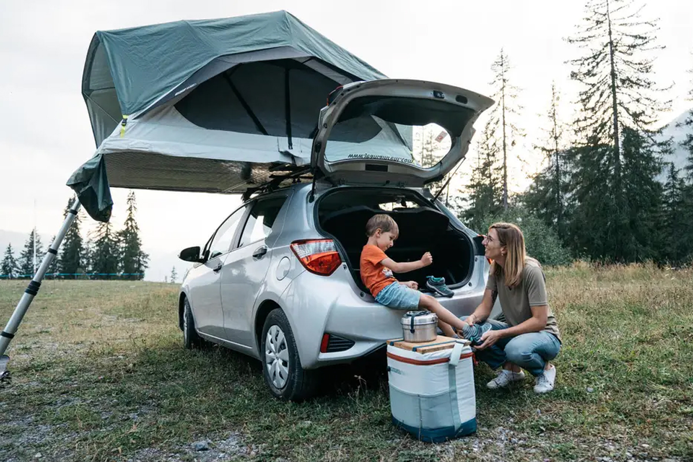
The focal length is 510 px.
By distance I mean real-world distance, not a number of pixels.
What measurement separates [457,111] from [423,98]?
484 mm

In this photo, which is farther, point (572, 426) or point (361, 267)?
point (361, 267)

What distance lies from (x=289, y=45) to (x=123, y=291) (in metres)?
14.1

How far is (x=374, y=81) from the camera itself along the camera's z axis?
359 centimetres

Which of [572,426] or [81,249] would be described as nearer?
[572,426]

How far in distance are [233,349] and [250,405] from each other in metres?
0.98

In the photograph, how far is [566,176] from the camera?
37.5 metres

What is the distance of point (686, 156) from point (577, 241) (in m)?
10.8

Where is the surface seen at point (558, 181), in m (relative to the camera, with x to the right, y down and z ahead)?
(16.17, -3.81, 39.16)

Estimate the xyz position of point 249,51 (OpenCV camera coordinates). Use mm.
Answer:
(-953, -1767, 5062)

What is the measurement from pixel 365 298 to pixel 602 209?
101ft

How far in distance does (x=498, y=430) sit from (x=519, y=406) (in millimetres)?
433

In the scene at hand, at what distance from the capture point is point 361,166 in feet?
13.5

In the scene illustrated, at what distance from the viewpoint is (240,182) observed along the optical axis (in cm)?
636

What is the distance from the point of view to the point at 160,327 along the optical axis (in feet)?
27.4

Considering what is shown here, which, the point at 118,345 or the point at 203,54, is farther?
the point at 118,345

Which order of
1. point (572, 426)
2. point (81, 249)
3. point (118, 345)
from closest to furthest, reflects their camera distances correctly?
point (572, 426)
point (118, 345)
point (81, 249)

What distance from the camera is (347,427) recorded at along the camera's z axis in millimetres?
3189

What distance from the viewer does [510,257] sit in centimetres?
364

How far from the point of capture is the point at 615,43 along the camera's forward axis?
28.4 meters

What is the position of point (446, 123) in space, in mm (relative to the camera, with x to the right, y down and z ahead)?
(863, -928, 4449)

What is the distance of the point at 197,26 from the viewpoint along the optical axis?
207 inches

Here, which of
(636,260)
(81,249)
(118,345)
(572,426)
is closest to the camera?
(572,426)
